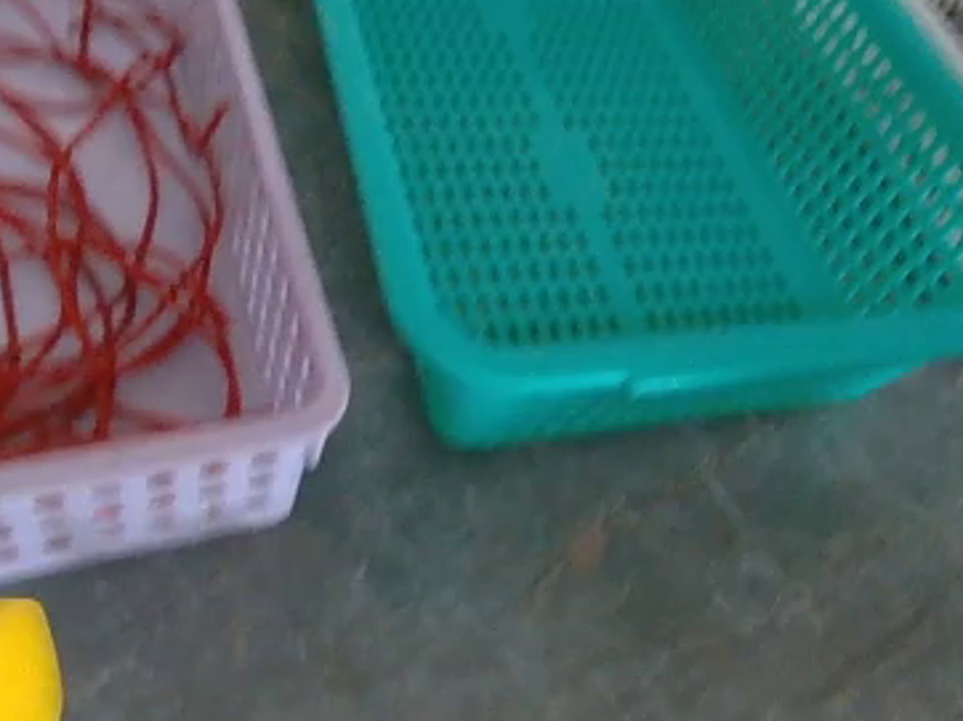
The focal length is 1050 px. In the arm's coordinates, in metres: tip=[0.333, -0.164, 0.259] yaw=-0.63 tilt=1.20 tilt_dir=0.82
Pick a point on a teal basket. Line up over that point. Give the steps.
Teal basket: at (682, 179)
Going straight down, the gripper lands: below the image
Gap right in the image ≈ 0.148 m
Gap up in the image ≈ 0.334 m
Image right, in the arm's axes = (cos(yaw), sin(yaw)) = (cos(-0.63), sin(-0.63)) = (0.808, -0.589)
Image up, in the arm's axes = (-sin(yaw), cos(yaw)) = (0.589, 0.808)
Move = gap right · image right + gap up · image up = 0.148 · (0.808, -0.589) + 0.334 · (0.589, 0.808) = (0.316, 0.183) m
Goal = tip + move = (0.333, -0.164) + (0.316, 0.183) = (0.649, 0.019) m
Distance to move = √(0.316² + 0.183²) = 0.365 m
Already lined up (within 0.02 m)? 0.365 ≥ 0.02, so no
